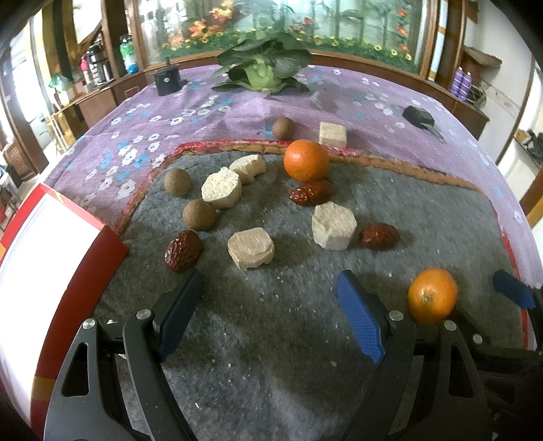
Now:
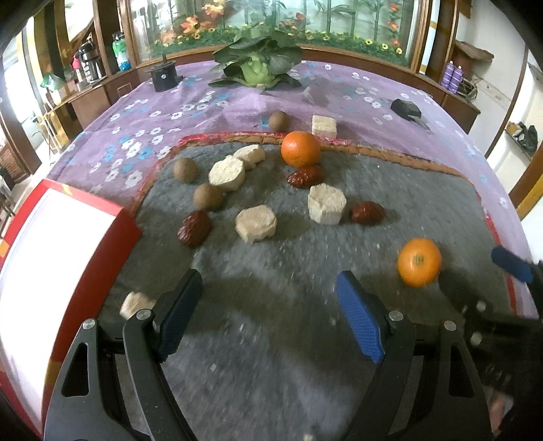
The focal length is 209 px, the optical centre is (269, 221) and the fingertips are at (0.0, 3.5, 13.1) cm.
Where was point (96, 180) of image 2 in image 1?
[90, 188]
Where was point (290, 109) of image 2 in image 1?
[296, 115]
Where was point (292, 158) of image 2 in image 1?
[295, 171]
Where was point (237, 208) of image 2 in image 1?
[230, 229]
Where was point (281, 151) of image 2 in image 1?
[284, 163]
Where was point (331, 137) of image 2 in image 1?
[340, 147]
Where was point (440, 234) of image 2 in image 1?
[456, 257]
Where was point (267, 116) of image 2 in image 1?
[271, 123]
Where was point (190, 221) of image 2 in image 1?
[177, 243]
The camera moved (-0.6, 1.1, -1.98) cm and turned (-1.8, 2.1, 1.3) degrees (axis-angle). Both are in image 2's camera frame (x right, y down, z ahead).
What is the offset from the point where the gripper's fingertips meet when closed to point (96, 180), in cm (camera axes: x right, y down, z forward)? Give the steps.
Same point in image 1: (90, 188)
Lens distortion: too large to triangulate
Depth ≈ 19.6 cm
Right of the camera ≈ -22.1 cm
Down from the camera ≈ -5.2 cm
Offset = (right, down, depth) - fingertips = (-22.1, -5.2, 19.6) - (0.0, 3.5, 13.1) = (-22.1, -8.7, 6.5) cm
Between the fingers? no
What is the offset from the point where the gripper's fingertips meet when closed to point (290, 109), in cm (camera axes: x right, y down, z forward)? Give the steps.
Same point in image 1: (296, 115)
Lens distortion: too large to triangulate
Depth ≈ 22.6 cm
Right of the camera ≈ 2.6 cm
Down from the camera ≈ -13.5 cm
Offset = (right, down, depth) - fingertips = (2.6, -13.5, 22.6) - (0.0, 3.5, 13.1) = (2.6, -17.0, 9.5) cm
Between the fingers? no
